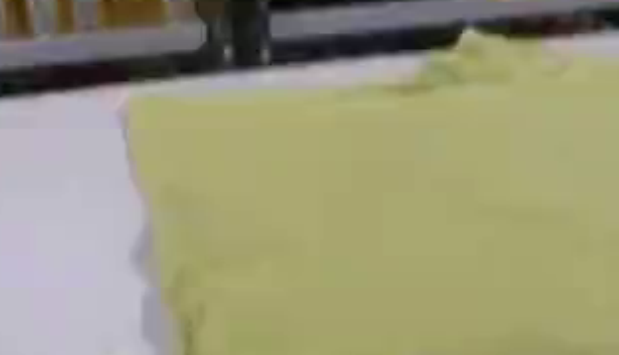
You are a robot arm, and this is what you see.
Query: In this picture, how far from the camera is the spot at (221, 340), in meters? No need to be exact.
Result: Approx. 0.28 m
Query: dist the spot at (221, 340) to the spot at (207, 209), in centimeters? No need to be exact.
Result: Approx. 12 cm
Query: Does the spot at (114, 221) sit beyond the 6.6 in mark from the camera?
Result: Yep
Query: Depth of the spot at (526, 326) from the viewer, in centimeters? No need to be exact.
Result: Approx. 30 cm
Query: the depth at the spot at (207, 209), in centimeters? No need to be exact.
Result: Approx. 38 cm
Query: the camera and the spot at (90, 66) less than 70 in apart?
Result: Yep
